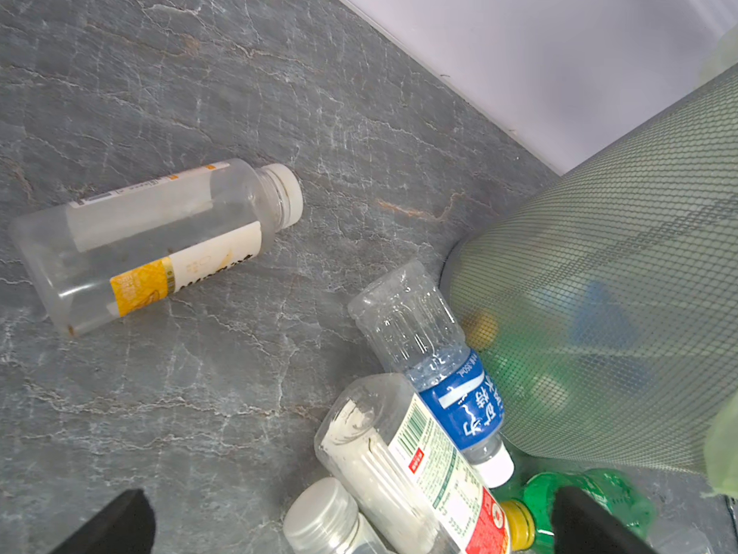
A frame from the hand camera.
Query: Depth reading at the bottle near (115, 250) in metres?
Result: 0.189
